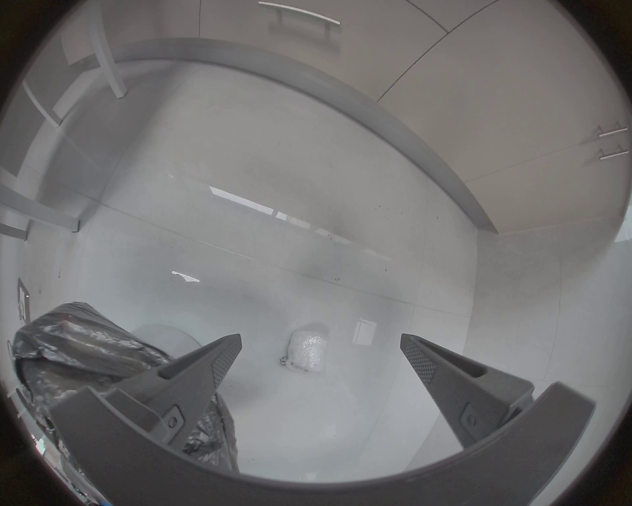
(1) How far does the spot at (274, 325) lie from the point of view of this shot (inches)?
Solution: 11.5 in
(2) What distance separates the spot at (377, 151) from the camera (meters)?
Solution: 0.416 m
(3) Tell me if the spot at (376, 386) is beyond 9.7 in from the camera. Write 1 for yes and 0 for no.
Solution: 1
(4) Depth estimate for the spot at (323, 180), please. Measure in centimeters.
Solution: 34.5 cm
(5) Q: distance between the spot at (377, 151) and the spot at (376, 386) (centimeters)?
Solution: 64.0 cm
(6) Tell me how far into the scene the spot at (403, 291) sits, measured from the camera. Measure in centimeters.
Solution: 41.1 cm
